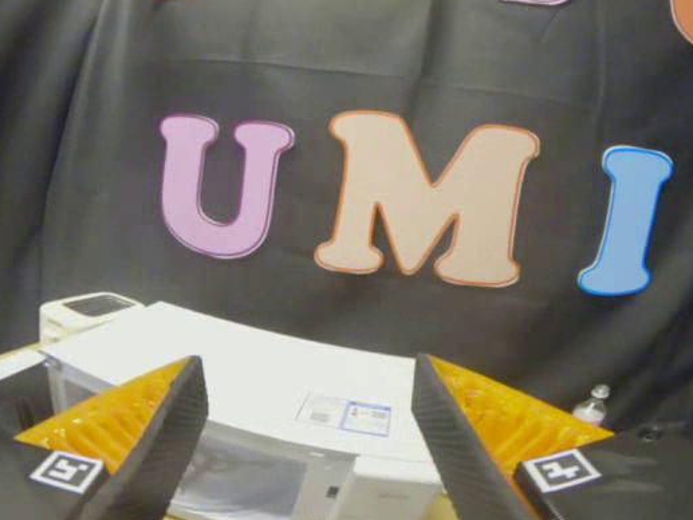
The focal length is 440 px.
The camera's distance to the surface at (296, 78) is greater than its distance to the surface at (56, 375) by 0.372 meters.
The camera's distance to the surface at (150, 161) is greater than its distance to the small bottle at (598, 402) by 0.199 meters.
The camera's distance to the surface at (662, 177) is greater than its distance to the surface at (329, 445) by 0.288 meters.
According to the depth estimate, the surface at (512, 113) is 0.672 meters from the camera.
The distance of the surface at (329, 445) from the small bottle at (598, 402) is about 0.521 meters.
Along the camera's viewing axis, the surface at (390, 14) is 0.684 meters out.
